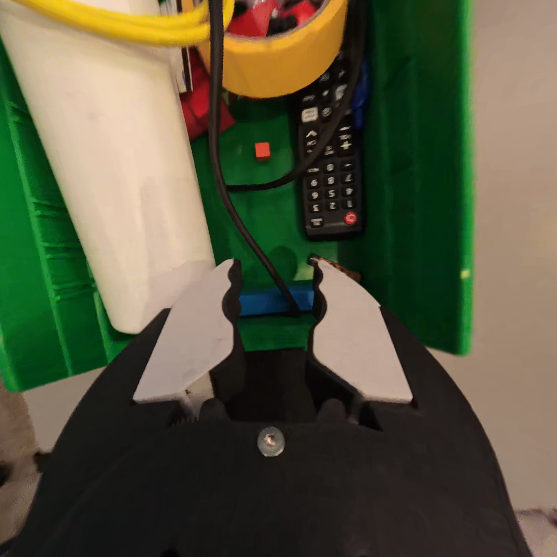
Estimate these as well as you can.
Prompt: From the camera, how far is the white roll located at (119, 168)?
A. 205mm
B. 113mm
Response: B.

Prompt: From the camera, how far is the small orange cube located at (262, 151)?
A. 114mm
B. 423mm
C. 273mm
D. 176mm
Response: D.

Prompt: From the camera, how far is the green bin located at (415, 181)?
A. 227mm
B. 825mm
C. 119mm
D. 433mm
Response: C.

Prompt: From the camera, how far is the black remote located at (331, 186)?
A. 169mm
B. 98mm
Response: A.

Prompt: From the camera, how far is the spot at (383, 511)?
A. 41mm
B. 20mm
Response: A.

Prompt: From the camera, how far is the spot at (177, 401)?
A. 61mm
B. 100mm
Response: A.

